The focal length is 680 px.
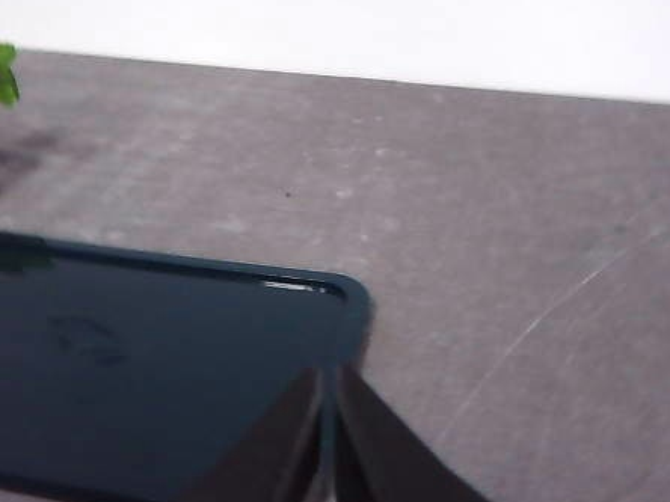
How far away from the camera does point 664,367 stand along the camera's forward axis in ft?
1.113

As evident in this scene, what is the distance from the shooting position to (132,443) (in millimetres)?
283

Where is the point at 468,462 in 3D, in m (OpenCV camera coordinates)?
(0.055, 0.087, 0.285)

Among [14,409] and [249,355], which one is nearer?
[14,409]

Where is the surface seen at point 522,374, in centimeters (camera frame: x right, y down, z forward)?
(9.0, 5.9, 33.1)

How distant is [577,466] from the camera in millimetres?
284

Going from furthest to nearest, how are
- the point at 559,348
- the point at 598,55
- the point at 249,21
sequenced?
the point at 249,21 > the point at 598,55 > the point at 559,348

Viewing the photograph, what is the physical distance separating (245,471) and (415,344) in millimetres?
270

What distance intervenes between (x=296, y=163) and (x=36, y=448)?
307mm

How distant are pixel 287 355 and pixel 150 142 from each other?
29.7cm

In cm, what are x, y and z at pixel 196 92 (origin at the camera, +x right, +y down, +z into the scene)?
(-13.8, -15.9, 67.4)

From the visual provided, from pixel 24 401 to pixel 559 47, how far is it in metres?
0.581

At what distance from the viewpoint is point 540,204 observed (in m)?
0.485

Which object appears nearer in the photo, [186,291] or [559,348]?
[559,348]

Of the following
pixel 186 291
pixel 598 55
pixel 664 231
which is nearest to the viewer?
pixel 186 291

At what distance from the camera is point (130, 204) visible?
46.5 cm

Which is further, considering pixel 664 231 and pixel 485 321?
pixel 664 231

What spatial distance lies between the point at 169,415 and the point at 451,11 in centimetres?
52.4

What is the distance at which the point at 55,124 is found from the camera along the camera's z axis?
58.7 cm

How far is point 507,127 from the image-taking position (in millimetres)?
613

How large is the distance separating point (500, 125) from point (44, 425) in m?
0.465

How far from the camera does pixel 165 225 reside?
0.441 meters

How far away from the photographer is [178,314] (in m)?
0.357
